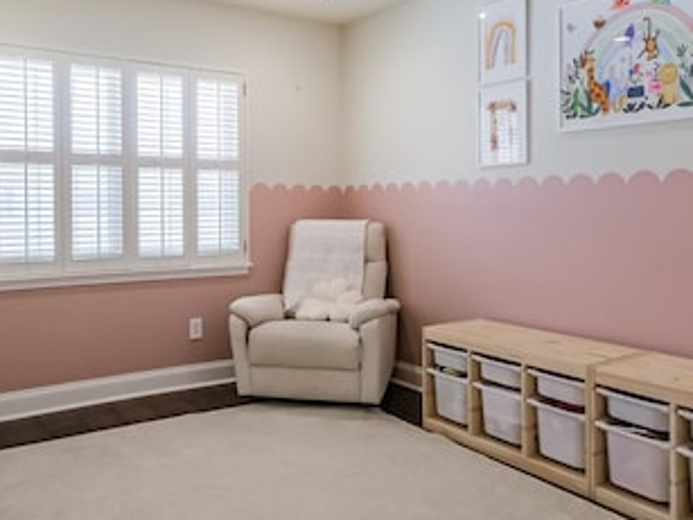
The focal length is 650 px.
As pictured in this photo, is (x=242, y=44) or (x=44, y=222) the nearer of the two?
(x=44, y=222)

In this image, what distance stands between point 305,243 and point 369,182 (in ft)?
2.24

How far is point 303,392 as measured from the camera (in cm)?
402

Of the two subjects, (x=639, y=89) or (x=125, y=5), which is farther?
(x=125, y=5)

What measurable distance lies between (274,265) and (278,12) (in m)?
1.85

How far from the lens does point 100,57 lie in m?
3.87

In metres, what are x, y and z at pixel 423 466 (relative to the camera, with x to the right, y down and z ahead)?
(0.34, 0.95, 3.19)

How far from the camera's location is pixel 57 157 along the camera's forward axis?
3.78m

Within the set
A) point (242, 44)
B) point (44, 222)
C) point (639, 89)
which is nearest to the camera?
point (639, 89)

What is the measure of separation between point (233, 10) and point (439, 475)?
128 inches

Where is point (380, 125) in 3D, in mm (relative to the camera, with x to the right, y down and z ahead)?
(235, -993, 4718)

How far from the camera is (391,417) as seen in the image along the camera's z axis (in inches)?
153

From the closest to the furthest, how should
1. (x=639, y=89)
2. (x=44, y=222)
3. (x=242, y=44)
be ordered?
(x=639, y=89), (x=44, y=222), (x=242, y=44)

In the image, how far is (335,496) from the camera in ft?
9.38

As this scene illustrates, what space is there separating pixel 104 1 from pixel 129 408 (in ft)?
8.28

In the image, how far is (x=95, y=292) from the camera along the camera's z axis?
3995 millimetres

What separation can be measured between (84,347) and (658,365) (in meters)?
3.11

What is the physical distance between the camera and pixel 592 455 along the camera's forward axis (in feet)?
9.47

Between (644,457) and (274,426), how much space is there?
183 cm

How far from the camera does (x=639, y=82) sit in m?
3.13

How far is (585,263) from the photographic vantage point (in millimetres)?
3473

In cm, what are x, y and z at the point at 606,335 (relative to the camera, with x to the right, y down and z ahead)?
(127, 36, 340)

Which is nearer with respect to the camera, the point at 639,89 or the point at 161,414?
the point at 639,89
